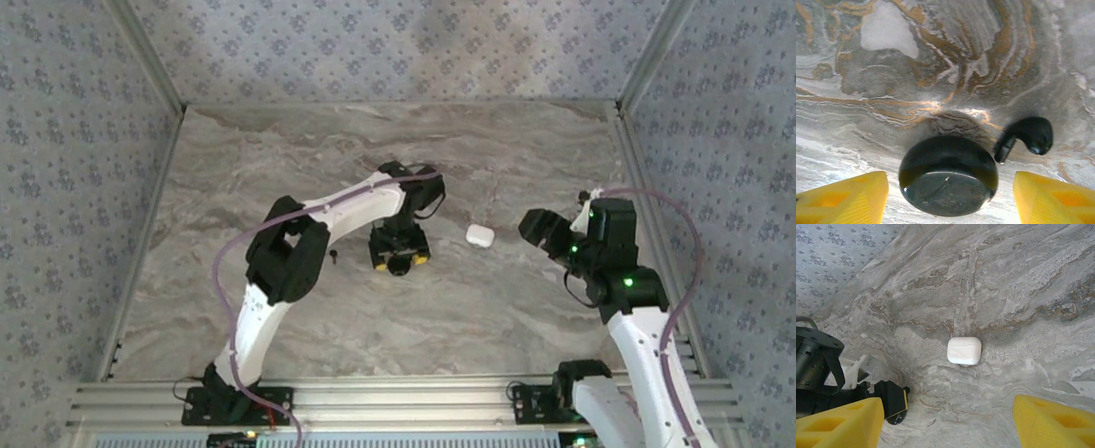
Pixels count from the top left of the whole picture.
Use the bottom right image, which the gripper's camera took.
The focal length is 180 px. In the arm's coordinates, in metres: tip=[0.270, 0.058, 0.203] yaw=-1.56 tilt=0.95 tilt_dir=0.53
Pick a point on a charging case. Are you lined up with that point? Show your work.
Charging case: at (964, 350)
Spot straight below the gripper: (1030, 400)
Error right in the picture ≈ -0.083 m
Error up in the picture ≈ 0.075 m
Picture right, in the arm's axes = (cos(yaw), sin(yaw)) = (cos(-1.56), sin(-1.56)) = (0.011, -1.000)
Picture up, in the arm's axes = (-sin(yaw), cos(yaw)) = (1.000, 0.011)
Move = error right × picture right + error up × picture up = -0.083 × (0.011, -1.000) + 0.075 × (1.000, 0.011) = (0.074, 0.084) m
Goal = tip + move = (0.270, 0.058) + (0.074, 0.084) = (0.344, 0.142) m
Length of the move = √(0.074² + 0.084²) = 0.112 m
Lined up (within 0.02 m)? 0.112 ≥ 0.02, so no
